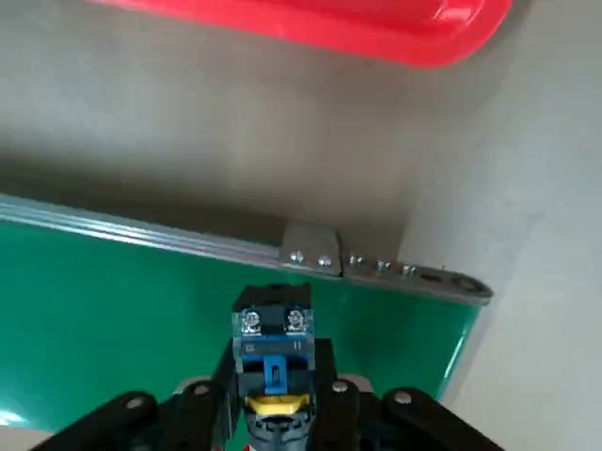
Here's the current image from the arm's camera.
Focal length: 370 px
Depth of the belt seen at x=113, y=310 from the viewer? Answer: 205 mm
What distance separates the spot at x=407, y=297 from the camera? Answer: 191 mm
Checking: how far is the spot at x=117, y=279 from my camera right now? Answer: 197 mm
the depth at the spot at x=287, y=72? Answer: 216 mm
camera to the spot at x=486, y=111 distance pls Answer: 219 mm
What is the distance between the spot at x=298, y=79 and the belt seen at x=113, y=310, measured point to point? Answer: 172 mm
